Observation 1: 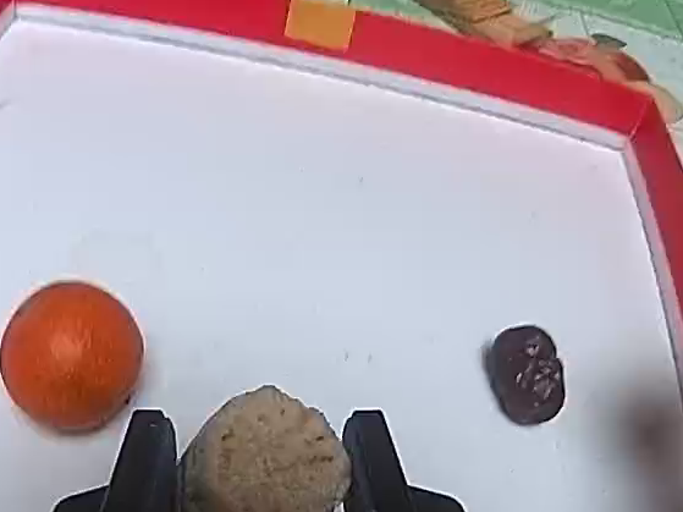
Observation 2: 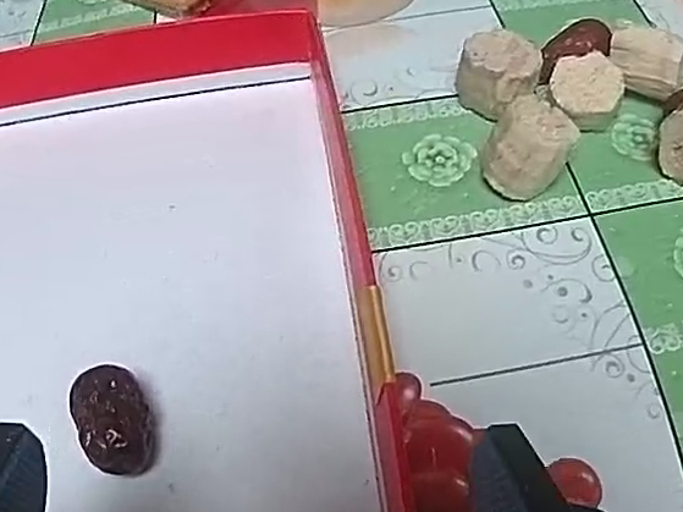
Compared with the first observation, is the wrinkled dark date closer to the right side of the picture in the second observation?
No.
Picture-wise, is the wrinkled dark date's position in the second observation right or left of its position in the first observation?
Left.
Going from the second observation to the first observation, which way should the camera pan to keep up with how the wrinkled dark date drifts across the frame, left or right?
Right.
